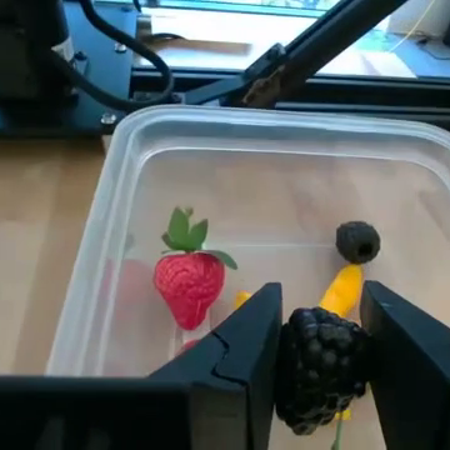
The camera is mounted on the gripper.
Starting at the small dark round berry @ (358, 241) in the picture, which horizontal direction leads toward the red strawberry @ (190, 278), right or left?
A. right
B. left
Answer:
B
From the camera's view, to catch the black bumpy berry @ (316, 364) before it topples sideways into the red strawberry @ (190, 278), put the support on its right or left side?
A. right
B. left
Answer:
B
If a function returns true when its first argument is farther from the camera, does `check(the red strawberry @ (190, 278), the black bumpy berry @ (316, 364))` return true?
A. yes
B. no
Answer:
A
If this image were a map with north pointing up, which of the small dark round berry @ (358, 241) or the black bumpy berry @ (316, 364) would lie further north?
A. the black bumpy berry
B. the small dark round berry
Answer:
B
